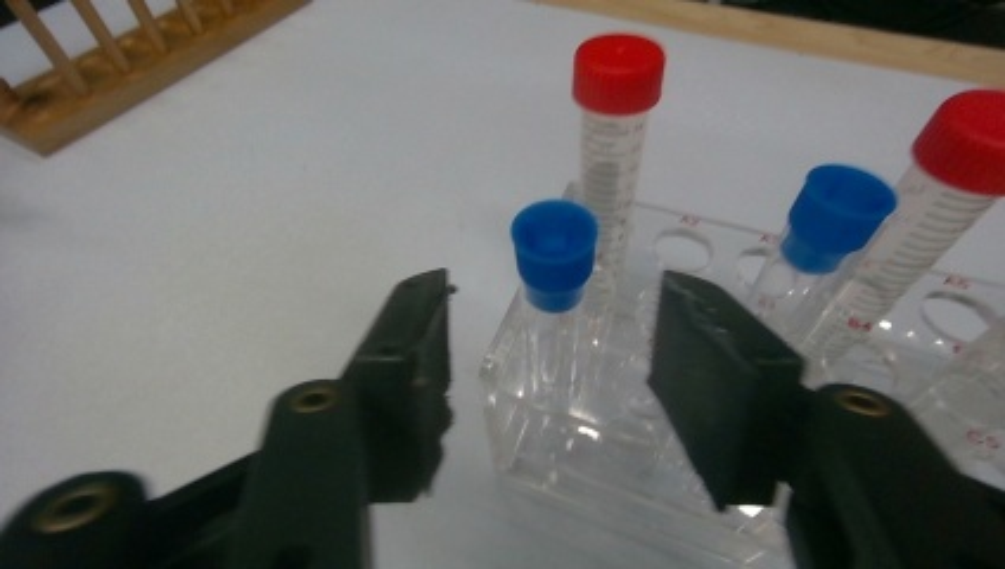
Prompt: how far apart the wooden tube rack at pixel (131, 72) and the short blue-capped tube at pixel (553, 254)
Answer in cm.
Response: 38.8

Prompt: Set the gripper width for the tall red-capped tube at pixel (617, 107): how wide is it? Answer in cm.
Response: 1.9

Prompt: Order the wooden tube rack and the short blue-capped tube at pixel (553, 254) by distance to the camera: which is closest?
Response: short blue-capped tube

